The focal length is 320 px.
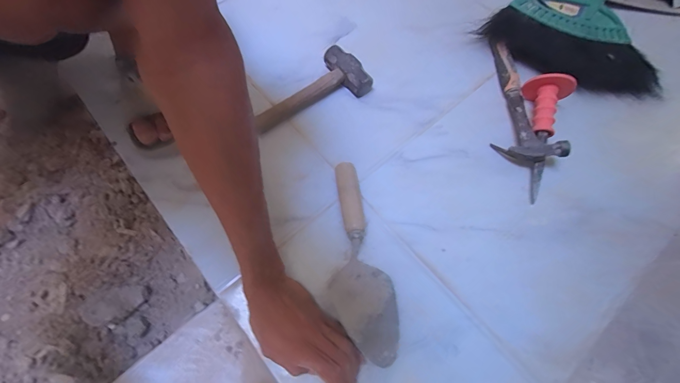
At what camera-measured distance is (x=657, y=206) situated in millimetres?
509

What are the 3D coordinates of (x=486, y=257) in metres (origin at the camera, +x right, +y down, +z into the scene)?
(0.216, 0.098, 0.468)

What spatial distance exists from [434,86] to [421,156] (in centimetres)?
15.5

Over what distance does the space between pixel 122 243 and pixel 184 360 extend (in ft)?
0.741

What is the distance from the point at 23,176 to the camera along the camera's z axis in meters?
0.563

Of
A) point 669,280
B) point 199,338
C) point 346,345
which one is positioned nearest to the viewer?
point 346,345

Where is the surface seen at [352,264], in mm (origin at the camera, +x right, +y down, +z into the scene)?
(18, 104, 450)

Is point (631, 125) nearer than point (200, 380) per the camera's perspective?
No

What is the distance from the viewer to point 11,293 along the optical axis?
1.600 feet

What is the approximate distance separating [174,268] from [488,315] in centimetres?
47.1

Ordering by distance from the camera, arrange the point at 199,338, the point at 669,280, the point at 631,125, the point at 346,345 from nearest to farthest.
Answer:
the point at 346,345 → the point at 199,338 → the point at 669,280 → the point at 631,125

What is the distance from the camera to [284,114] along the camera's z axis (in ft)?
1.787

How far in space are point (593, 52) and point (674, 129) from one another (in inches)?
7.55

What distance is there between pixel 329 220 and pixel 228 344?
0.219 m

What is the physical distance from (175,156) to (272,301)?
0.293 m

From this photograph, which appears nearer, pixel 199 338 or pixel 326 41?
pixel 199 338

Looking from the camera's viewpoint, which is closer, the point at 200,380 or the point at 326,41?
the point at 200,380

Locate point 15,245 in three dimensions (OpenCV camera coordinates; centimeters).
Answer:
(-52.2, 8.7, 51.0)

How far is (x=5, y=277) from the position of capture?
49.7 centimetres

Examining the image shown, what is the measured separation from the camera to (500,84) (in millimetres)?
585

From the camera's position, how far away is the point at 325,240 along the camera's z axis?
468mm

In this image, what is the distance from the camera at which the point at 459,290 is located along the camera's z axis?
0.445m

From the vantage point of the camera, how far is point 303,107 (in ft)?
1.806
